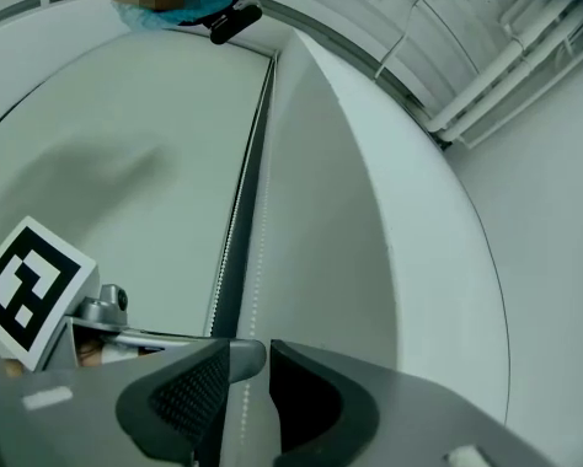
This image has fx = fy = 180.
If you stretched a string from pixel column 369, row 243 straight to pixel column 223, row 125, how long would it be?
478 millimetres.

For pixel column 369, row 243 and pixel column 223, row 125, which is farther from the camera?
Pixel column 223, row 125.

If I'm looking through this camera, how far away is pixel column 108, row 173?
231 millimetres.

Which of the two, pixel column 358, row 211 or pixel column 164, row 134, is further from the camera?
Pixel column 164, row 134.

